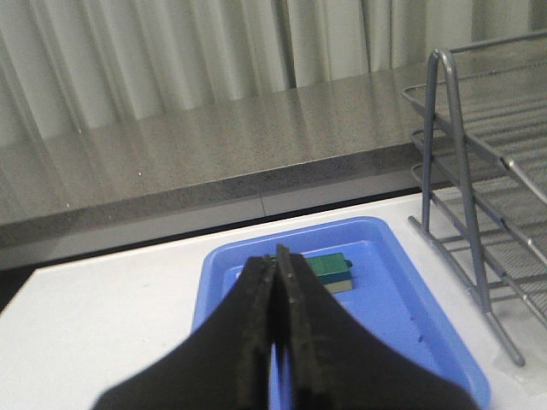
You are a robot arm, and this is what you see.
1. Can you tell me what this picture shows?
A dark gripper reaches over a blue tray holding a green object on a white surface, with a metal rack to the right and a low ledge and pale vertical panels behind.
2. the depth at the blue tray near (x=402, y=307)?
46.9 cm
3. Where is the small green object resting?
in the blue tray
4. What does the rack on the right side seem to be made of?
metal
